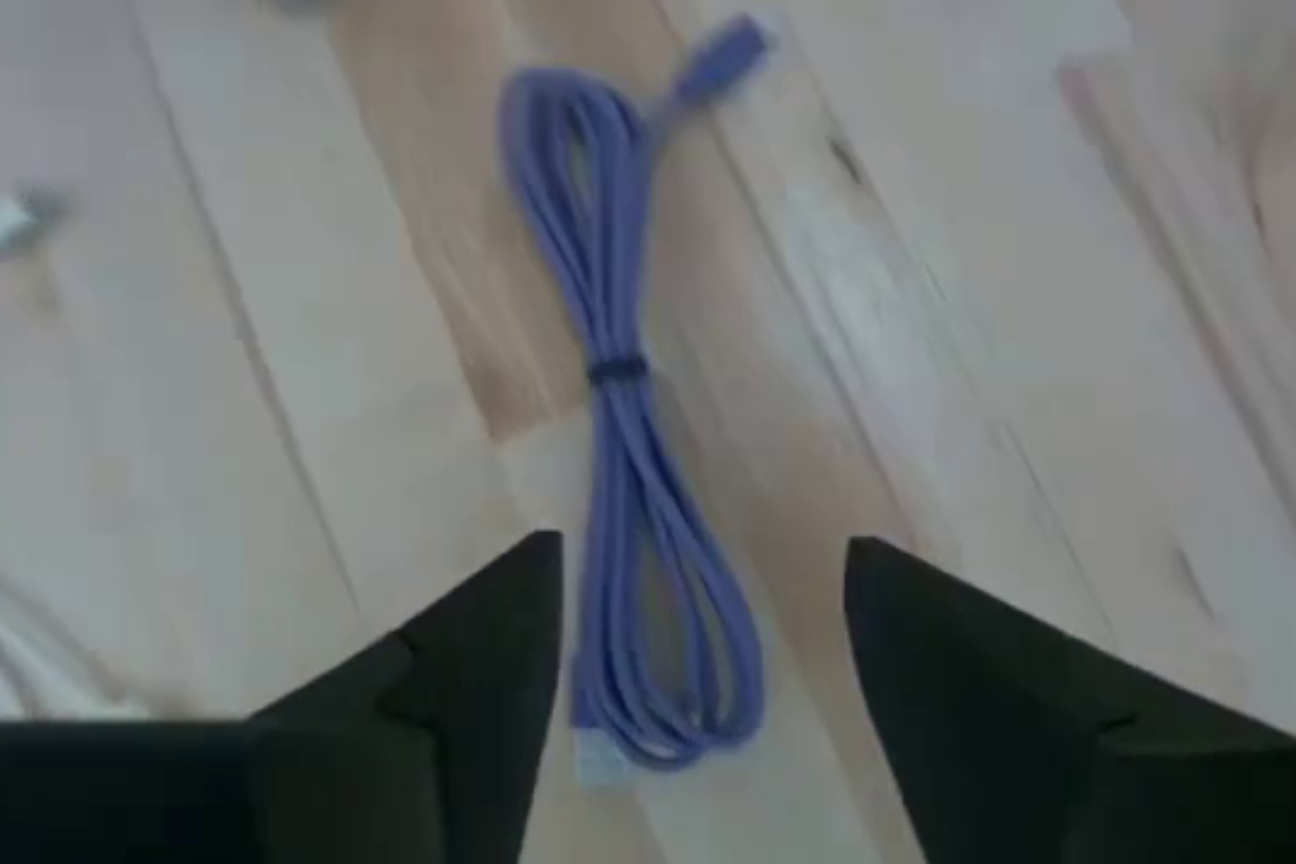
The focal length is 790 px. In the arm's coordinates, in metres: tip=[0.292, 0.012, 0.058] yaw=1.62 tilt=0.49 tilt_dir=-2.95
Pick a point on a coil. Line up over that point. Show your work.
Coil: pixel (690, 695)
Spot straight below the gripper: (703, 548)
Gap right in the picture: about -0.003 m
Gap up in the picture: about -0.031 m
Picture right, in the arm's axes = (cos(yaw), sin(yaw)) = (cos(1.62), sin(1.62)) = (-0.049, 0.999)
Picture up, in the arm's axes = (-sin(yaw), cos(yaw)) = (-0.999, -0.049)
Move = gap right * picture right + gap up * picture up = -0.003 * (-0.049, 0.999) + (-0.031) * (-0.999, -0.049) = (0.031, -0.001) m
New position = tip + move = (0.292, 0.012) + (0.031, -0.001) = (0.323, 0.011) m
Distance to move = sqrt(0.031^2 + (-0.001)^2) = 0.031 m
Lined up already (within 0.02 m)? 0.031 >= 0.02, so no
